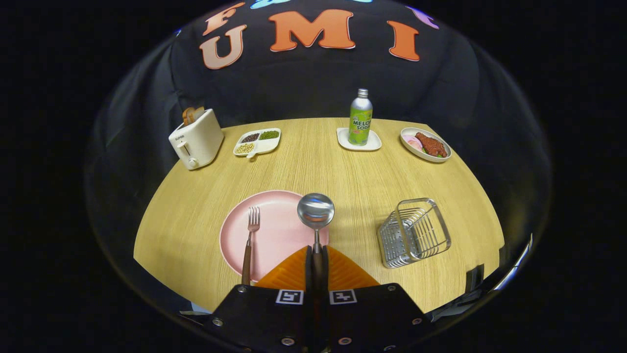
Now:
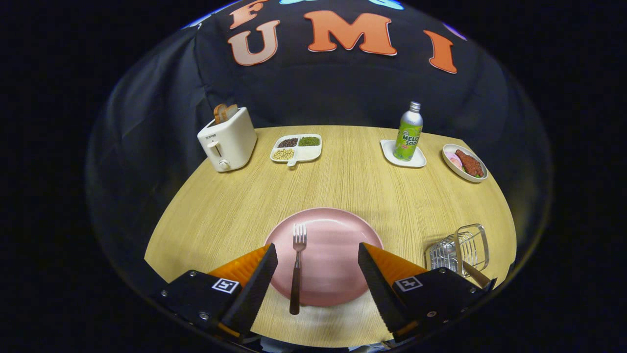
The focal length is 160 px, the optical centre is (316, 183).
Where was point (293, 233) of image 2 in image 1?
[247, 216]
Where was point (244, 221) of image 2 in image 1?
[210, 209]
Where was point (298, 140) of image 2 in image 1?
[259, 135]
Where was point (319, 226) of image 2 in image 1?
[271, 208]
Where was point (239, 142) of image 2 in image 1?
[205, 141]
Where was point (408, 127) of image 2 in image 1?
[357, 113]
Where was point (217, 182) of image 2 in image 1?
[188, 179]
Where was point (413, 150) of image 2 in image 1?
[366, 134]
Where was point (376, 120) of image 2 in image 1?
[337, 111]
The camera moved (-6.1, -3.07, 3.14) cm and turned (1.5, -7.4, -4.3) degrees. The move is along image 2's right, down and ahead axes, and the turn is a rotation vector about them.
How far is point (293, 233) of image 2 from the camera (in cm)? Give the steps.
Same point in image 1: (247, 216)
Lens distortion: too large to triangulate
Depth: about 28.1 cm
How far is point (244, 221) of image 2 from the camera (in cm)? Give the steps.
Same point in image 1: (210, 209)
Lens distortion: too large to triangulate
Depth: about 31.6 cm
